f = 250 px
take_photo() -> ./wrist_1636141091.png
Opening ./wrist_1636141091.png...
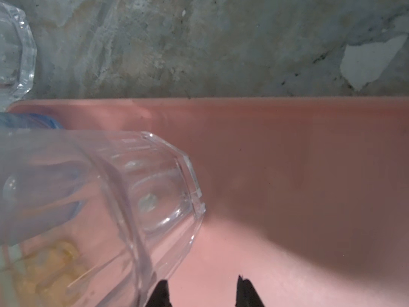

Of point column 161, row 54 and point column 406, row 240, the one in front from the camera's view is point column 406, row 240.
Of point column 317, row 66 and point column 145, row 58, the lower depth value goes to point column 317, row 66.
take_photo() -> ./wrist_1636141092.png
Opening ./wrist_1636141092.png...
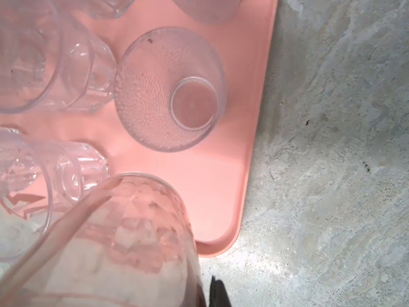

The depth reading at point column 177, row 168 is 9.7 inches.
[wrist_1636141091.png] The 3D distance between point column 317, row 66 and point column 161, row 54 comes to 2.8 inches.
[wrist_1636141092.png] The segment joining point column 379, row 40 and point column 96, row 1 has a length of 10.4 inches.
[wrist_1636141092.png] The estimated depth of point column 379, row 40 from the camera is 8.7 inches.
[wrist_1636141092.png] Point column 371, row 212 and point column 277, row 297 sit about 4.3 inches from each other.
